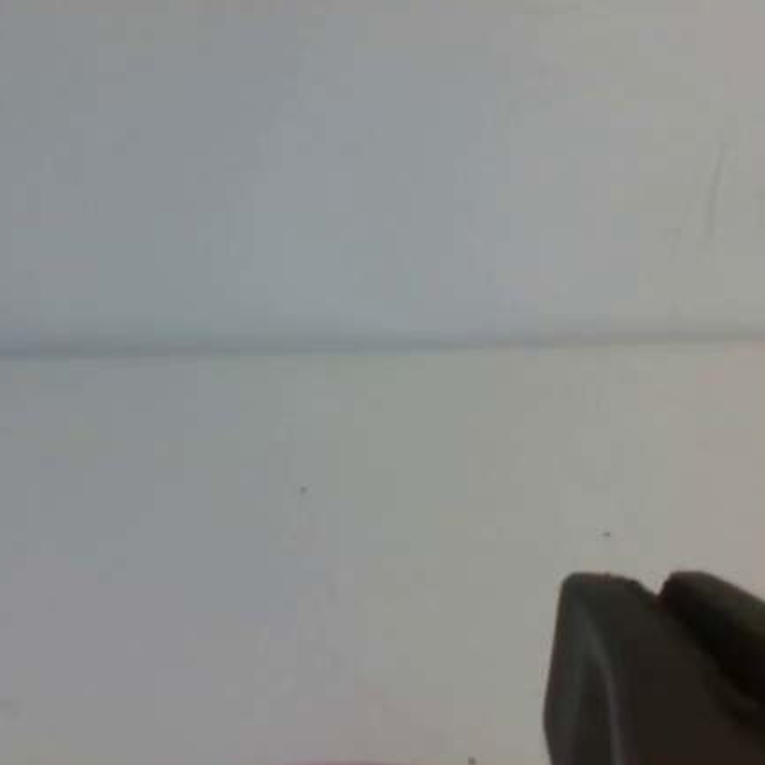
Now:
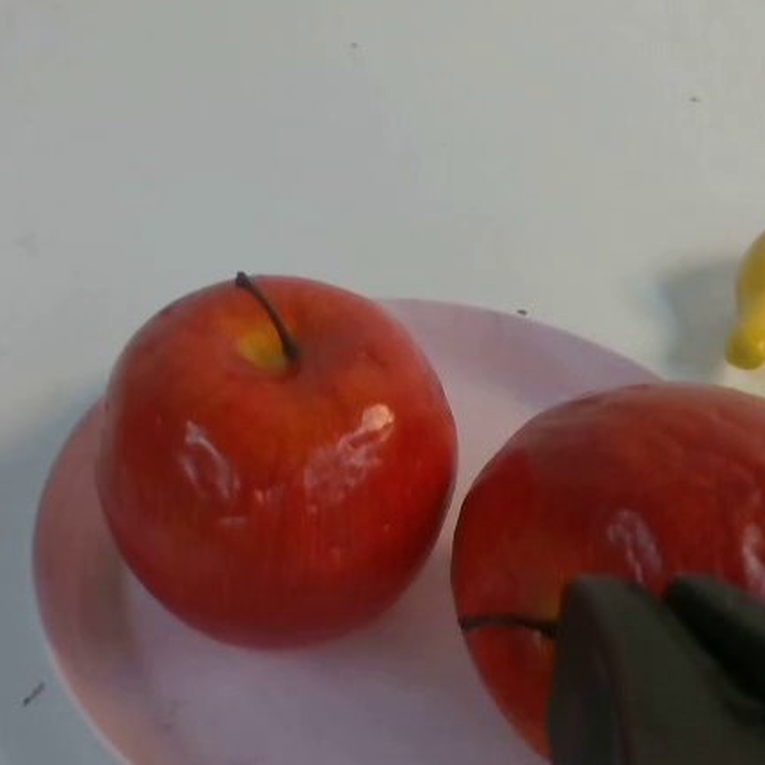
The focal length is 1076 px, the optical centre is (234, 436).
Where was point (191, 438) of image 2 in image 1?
out of view
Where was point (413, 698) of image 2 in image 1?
out of view
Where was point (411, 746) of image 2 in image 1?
out of view
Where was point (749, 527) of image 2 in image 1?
out of view
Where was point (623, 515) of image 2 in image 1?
out of view
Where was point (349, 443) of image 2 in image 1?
out of view
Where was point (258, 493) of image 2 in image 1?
out of view
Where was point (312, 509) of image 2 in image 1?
out of view
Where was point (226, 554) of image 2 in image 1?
out of view
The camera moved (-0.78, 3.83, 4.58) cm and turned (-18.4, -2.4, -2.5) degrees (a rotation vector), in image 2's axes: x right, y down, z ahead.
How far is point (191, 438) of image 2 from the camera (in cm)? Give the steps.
Match in image 1: out of view, so can't triangulate
Depth by eye ≈ 20.9 cm
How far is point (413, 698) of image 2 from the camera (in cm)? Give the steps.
Match in image 1: out of view, so can't triangulate
Depth by eye ≈ 24.1 cm
